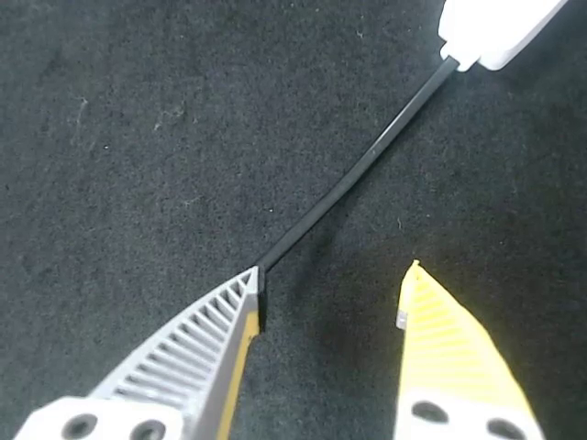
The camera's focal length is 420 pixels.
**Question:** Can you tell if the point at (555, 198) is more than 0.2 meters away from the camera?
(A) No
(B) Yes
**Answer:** (A)

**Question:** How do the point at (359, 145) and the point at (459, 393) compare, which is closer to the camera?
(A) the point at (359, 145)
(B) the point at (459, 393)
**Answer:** (B)

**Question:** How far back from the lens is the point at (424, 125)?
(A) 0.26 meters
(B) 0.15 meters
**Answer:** (B)

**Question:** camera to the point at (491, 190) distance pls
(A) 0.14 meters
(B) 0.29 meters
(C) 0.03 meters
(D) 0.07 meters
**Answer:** (A)

